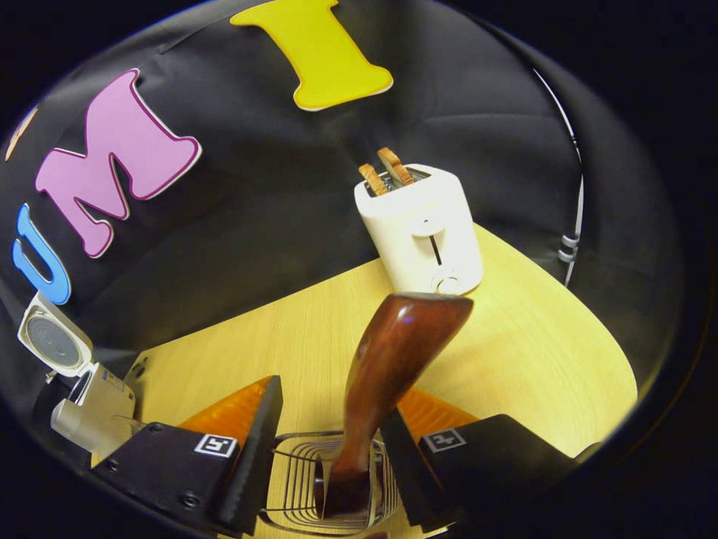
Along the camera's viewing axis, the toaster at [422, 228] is 24.4 centimeters out.
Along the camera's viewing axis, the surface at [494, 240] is 36.5 centimeters out.
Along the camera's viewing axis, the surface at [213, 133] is 25.6 centimeters out.
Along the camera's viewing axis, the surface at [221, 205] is 34.3 centimeters out.
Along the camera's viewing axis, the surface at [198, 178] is 29.6 centimeters out.
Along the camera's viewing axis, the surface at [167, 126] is 21.1 centimeters out.
